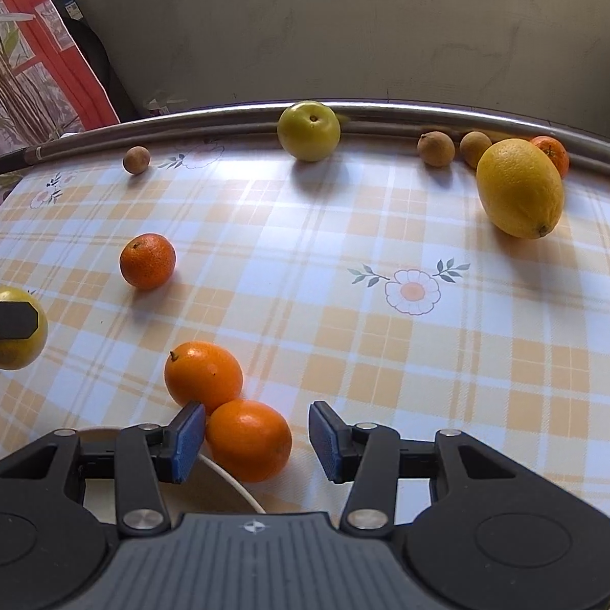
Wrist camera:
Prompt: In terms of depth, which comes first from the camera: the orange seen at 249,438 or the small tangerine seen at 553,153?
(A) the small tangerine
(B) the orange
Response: (B)

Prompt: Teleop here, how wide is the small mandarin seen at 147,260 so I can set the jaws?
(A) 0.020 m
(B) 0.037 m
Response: (B)

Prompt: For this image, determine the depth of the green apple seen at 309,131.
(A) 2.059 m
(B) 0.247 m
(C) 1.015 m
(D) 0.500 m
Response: (B)

